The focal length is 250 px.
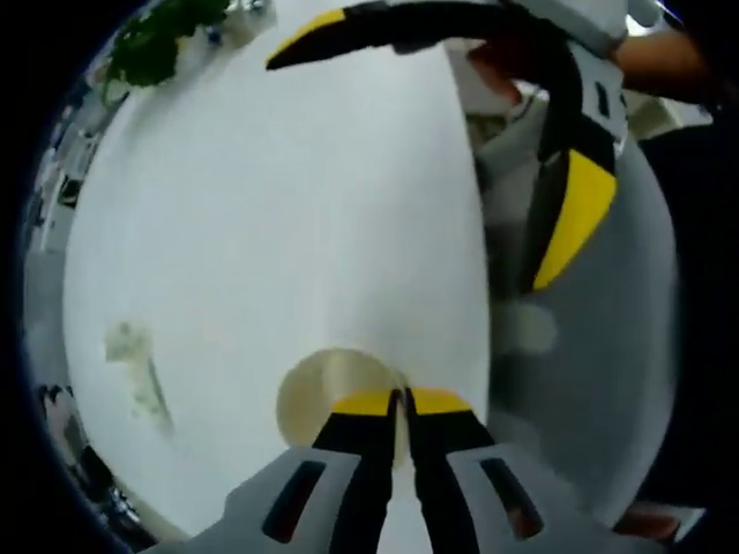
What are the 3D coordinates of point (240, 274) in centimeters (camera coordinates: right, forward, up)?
(-15.7, 21.6, 1.0)

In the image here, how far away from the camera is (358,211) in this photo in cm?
22.7

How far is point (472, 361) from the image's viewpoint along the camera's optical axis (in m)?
0.218

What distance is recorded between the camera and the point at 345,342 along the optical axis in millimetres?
215

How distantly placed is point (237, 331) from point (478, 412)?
257mm

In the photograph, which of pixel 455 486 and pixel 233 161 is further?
pixel 233 161

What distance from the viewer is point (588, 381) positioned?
0.515ft

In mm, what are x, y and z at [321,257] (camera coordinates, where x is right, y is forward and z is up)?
(-68, 221, 24)

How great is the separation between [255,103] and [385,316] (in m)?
0.349

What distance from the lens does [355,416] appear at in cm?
8.5

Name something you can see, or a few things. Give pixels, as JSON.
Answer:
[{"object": "scrap", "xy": [133, 369]}]

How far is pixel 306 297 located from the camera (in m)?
0.217

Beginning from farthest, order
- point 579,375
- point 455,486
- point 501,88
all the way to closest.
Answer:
point 579,375 → point 501,88 → point 455,486

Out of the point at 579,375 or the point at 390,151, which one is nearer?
the point at 579,375

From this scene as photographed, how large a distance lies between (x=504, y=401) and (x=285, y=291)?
10.03 inches

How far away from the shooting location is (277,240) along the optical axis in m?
0.221

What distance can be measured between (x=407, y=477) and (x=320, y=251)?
250mm

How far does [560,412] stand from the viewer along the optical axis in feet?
0.566
